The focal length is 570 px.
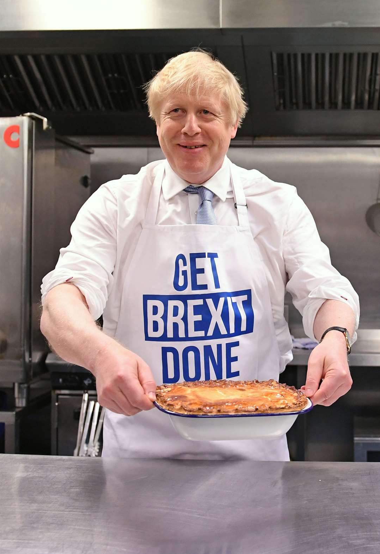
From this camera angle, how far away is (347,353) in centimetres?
133

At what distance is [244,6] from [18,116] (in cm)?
115

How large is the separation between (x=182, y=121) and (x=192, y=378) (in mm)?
688

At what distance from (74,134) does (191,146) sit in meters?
2.05

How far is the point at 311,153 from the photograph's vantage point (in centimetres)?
333

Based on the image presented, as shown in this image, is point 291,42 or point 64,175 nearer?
point 291,42

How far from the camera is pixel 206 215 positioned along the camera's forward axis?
1637 mm

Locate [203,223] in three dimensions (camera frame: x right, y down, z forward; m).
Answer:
(0.04, -0.15, 1.63)

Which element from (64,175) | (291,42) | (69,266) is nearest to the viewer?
(69,266)

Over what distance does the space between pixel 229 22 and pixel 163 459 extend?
1.88 meters

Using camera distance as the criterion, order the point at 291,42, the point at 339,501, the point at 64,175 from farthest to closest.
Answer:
the point at 64,175 > the point at 291,42 > the point at 339,501

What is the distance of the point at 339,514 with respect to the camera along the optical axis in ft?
3.42

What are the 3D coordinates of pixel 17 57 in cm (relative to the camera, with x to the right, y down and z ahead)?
(-86, -110, 285)

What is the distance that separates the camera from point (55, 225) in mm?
3047

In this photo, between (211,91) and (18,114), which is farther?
(18,114)

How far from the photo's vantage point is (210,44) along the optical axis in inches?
101

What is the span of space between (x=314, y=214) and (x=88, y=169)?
4.50ft

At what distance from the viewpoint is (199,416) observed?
1034mm

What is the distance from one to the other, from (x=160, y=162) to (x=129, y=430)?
0.82 m

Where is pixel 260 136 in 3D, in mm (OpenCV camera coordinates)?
(413, -819, 3327)

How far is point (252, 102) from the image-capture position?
296cm

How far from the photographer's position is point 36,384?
277 cm

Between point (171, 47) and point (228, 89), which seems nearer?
point (228, 89)
